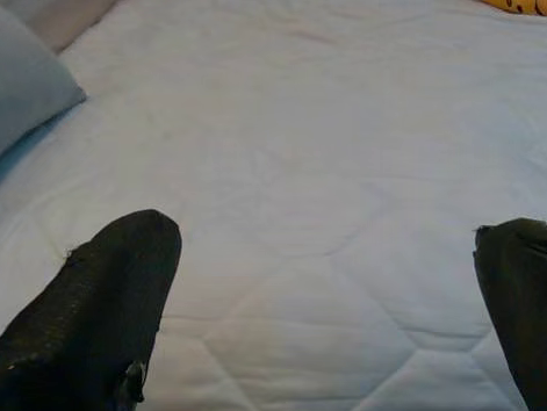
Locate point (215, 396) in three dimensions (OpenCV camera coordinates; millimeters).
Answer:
(-41, 136, 342)

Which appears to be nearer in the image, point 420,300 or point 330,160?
point 420,300

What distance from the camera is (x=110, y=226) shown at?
0.095m

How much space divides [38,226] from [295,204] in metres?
0.236

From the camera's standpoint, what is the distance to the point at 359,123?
1.685 ft

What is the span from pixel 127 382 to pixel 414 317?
0.290m

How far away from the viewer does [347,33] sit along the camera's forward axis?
74.4cm

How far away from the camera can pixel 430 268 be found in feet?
1.140

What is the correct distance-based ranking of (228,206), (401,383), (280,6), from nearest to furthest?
1. (401,383)
2. (228,206)
3. (280,6)

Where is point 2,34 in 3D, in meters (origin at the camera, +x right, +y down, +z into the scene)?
(-0.313, -0.199, 0.559)

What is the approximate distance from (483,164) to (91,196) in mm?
372

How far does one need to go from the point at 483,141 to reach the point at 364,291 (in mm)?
216

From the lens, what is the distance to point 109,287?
7.0 centimetres

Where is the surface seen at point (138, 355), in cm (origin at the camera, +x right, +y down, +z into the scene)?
(-2.2, 2.4, 7.8)

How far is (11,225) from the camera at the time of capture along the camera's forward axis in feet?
1.475

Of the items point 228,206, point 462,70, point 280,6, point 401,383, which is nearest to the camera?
point 401,383

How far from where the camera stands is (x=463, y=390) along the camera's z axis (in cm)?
32.7

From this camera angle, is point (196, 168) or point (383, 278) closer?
point (383, 278)

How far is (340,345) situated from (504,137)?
269mm

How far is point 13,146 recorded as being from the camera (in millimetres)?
574

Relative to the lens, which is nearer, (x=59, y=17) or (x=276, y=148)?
(x=276, y=148)

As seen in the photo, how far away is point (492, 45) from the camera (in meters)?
0.627

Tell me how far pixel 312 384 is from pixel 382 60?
460 mm
